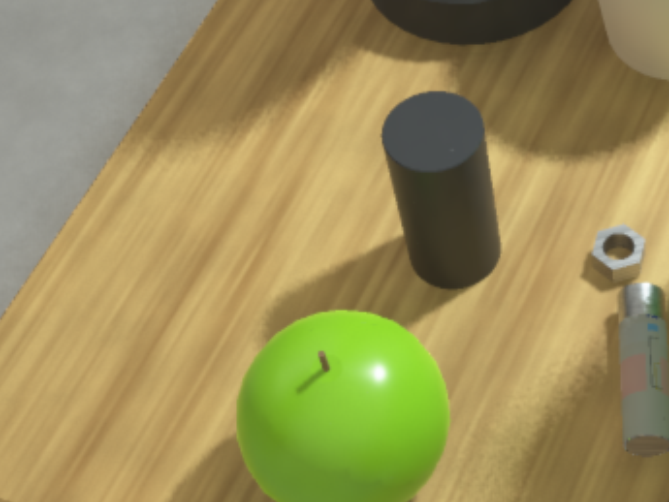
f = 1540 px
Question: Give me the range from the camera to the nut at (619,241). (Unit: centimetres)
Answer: Its depth is about 61.0 cm.

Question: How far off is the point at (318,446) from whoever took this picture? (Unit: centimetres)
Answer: Estimated at 51.7 cm.

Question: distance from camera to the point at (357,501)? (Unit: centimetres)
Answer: Its depth is about 52.6 cm.

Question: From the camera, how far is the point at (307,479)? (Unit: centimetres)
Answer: The depth is 52.2 cm.

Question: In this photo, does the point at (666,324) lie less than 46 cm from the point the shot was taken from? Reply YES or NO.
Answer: NO.

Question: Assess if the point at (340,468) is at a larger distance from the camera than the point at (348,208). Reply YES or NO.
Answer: NO.

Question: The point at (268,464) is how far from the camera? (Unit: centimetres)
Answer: Its depth is about 52.9 cm.

